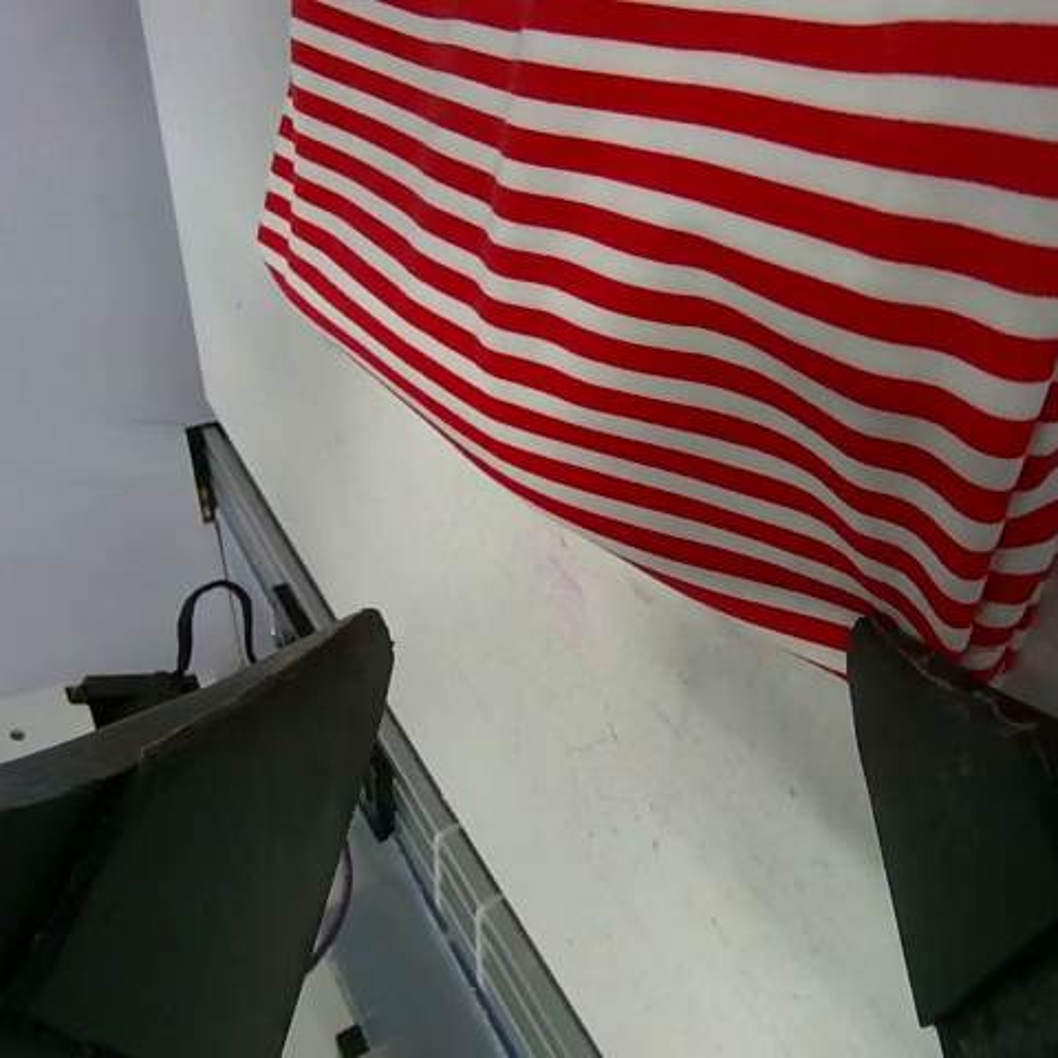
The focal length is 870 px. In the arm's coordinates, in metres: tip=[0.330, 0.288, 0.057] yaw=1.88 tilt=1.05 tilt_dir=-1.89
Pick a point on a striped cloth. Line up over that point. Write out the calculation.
Striped cloth: pixel (781, 287)
Spot straight below the gripper: (699, 613)
Error right in the image ≈ 0.024 m
Error up in the image ≈ 0.059 m
Image right, in the arm's axes = (cos(yaw), sin(yaw)) = (cos(1.88), sin(1.88)) = (-0.304, 0.953)
Image up, in the arm's axes = (-sin(yaw), cos(yaw)) = (-0.953, -0.304)
Move = error right · image right + error up · image up = 0.024 · (-0.304, 0.953) + 0.059 · (-0.953, -0.304) = (-0.064, 0.005) m
Goal = tip + move = (0.330, 0.288) + (-0.064, 0.005) = (0.266, 0.293) m
Distance to move = √((-0.064)² + 0.005²) = 0.064 m
Lined up to begin with (within 0.02 m)? 0.064 ≥ 0.02, so no
